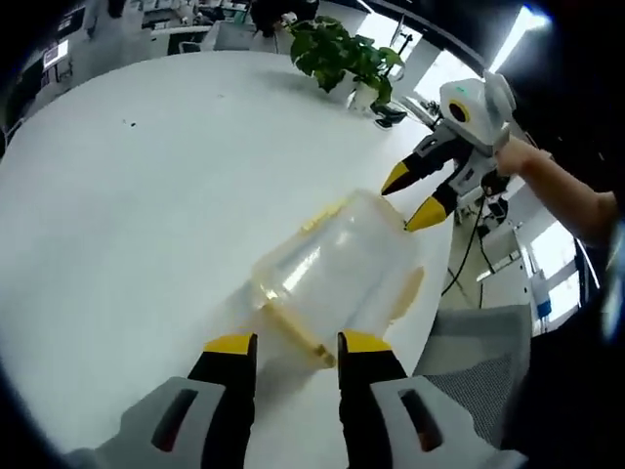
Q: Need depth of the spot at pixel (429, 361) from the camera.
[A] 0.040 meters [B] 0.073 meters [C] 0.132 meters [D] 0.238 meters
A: D
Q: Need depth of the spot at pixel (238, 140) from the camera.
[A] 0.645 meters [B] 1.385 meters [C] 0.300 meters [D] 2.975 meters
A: C
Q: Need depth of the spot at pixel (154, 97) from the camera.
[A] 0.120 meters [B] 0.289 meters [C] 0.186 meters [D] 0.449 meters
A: B
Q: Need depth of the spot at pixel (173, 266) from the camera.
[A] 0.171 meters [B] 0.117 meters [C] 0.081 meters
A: A
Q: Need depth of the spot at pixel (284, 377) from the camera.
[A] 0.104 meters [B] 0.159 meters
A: B
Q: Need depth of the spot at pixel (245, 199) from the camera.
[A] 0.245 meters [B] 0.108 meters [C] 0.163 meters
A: A
